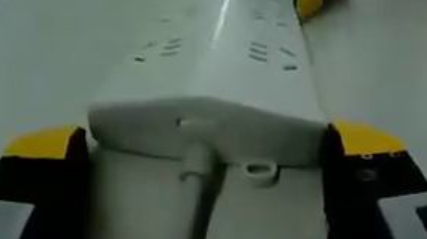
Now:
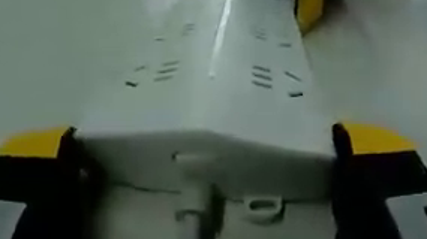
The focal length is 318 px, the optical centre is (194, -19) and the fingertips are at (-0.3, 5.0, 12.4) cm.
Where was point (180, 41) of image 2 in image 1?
[185, 21]
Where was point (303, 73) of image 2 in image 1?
[297, 51]
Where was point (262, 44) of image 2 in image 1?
[260, 23]
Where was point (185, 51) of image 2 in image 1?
[189, 29]
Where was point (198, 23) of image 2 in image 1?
[202, 5]
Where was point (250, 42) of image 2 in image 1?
[249, 21]
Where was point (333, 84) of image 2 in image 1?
[331, 72]
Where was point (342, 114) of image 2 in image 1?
[336, 109]
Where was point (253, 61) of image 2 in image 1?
[251, 38]
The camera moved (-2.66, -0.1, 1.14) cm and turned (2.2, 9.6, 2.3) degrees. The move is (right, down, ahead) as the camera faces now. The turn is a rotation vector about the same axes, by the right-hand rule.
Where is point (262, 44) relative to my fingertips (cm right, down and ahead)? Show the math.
Match in image 1: (260, 23)
Lens distortion: small
Without the rotation = (260, 23) rotated by (-2.2, -9.6, -2.3) degrees = (208, 33)
Shift in x = 208 - 262 = -54 px
Pixels from centre = 208 - 194 = 14 px
Depth = (focal length * move right - pixels from centre * move ahead) / shift = (318 * (-2.66) - 14 * 1.14) / (-54) = (-845.88 - 15.96) / (-54) = -861.84 / (-54) = 16.0 cm
Right of the camera ≈ 3.5 cm
Down from the camera ≈ 3.3 cm
Offset = (right, down, depth) - fingertips = (3.5, 3.3, 16.0) - (-0.3, 5.0, 12.4) = (3.8, -1.7, 3.6) cm
Between the fingers? no
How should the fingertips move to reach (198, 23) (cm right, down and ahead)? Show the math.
Match in image 1: (202, 5)
Lens distortion: small
Without the rotation = (202, 5) rotated by (-2.2, -9.6, -2.3) degrees = (150, 18)
Shift in x = 150 - 198 = -48 px
Pixels from centre = 150 - 194 = -44 px
Depth = (focal length * move right - pixels from centre * move ahead) / shift = (318 * (-2.66) - (-44) * 1.14) / (-48) = (-845.88 - (-50.16)) / (-48) = -795.72 / (-48) = 16.6 cm
Right of the camera = (x - centre x) * depth / focal length = (198 - 194) * 16.6 / 318 = 0.2 cm
Down from the camera = (y - centre y) * depth / focal length = (23 - (-19)) * 16.6 / 318 = 2.2 cm
Offset = (right, down, depth) - fingertips = (0.2, 2.2, 16.6) - (-0.3, 5.0, 12.4) = (0.5, -2.8, 4.2) cm
Between the fingers? no
